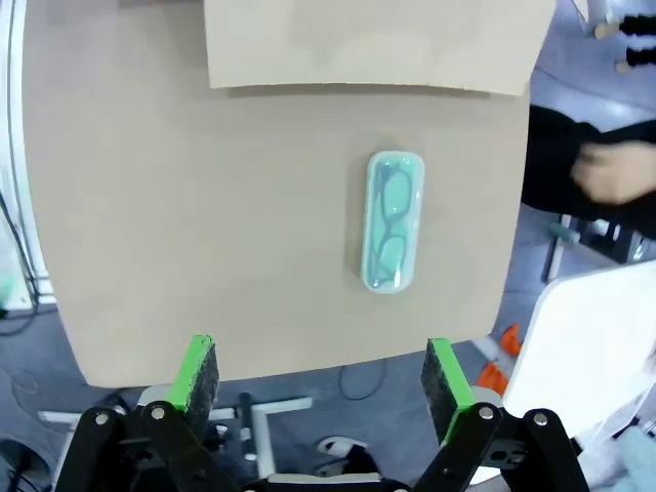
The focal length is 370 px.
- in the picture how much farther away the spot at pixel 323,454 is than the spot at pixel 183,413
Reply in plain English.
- by 174.2 cm
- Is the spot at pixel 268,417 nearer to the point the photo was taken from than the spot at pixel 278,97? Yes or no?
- No
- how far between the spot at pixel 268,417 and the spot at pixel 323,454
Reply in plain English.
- My estimate is 46.4 cm.
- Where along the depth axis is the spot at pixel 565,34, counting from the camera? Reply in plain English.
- The spot at pixel 565,34 sits about 132.7 cm away.
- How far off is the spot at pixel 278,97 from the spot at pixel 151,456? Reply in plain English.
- Roughly 33.3 cm in a straight line.
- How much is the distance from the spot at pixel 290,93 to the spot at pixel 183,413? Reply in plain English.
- Estimated: 32.4 cm.
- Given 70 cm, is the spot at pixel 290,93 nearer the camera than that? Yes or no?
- Yes
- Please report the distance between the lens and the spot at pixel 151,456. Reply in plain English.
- Estimated at 8.8 cm.
